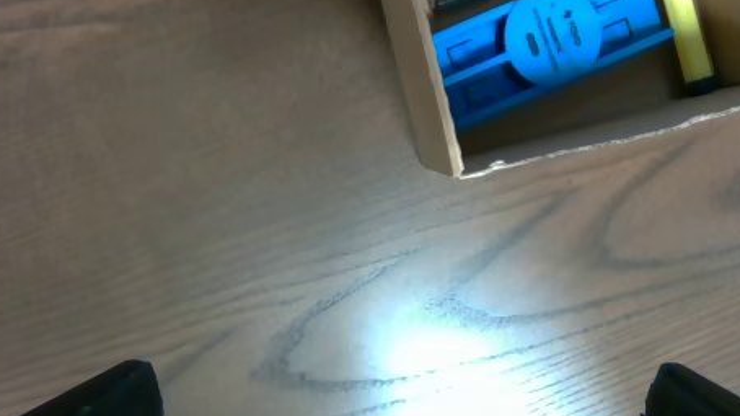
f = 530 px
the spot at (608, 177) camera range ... 32 centimeters.
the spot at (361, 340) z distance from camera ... 32 centimeters.
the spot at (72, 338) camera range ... 32 centimeters.
